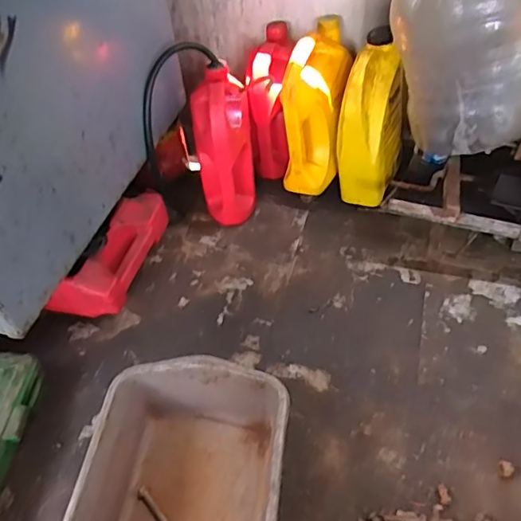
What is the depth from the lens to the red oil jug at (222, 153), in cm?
112.1
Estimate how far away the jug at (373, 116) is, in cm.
112.2
